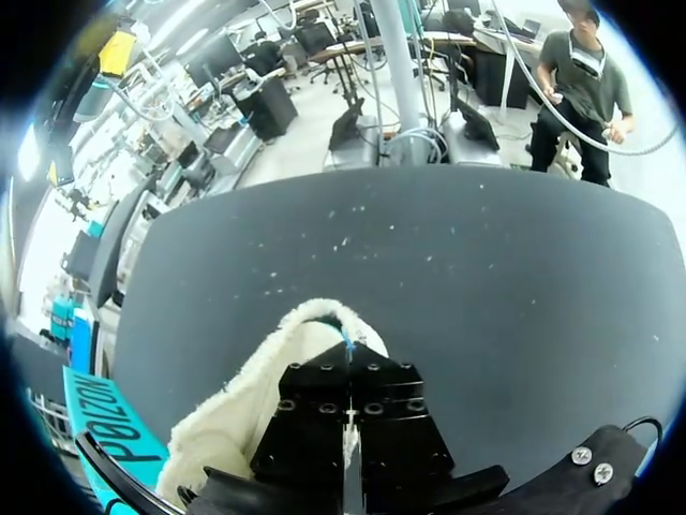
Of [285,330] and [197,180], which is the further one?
[197,180]

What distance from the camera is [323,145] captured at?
1.55m

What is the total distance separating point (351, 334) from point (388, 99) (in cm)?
221.3

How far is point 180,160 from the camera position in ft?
5.15

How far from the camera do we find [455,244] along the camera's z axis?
0.572ft

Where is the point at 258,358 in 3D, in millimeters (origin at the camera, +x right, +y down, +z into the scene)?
(-53, 55, 116)

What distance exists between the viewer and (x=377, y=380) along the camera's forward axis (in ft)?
0.25

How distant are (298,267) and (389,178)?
0.13m

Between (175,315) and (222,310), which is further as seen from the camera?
(175,315)

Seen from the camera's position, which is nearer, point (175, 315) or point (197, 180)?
point (175, 315)

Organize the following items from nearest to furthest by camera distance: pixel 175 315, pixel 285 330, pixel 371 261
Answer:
pixel 285 330, pixel 371 261, pixel 175 315

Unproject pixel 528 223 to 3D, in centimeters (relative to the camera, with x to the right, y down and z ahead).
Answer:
(16.6, -3.7, 16.0)

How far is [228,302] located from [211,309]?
0.03 metres

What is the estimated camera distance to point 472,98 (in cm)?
140.9

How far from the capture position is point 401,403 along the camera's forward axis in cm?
6.9

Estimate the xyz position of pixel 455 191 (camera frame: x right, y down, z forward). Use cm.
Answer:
(10.2, -7.0, 19.6)

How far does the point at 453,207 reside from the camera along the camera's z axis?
7.43 inches

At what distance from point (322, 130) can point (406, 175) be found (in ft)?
5.91

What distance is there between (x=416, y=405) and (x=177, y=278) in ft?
1.14

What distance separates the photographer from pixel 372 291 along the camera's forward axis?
0.18 m

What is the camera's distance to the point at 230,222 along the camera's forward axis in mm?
274

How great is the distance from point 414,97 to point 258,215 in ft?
2.71

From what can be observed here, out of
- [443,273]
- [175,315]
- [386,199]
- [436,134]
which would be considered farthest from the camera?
[436,134]
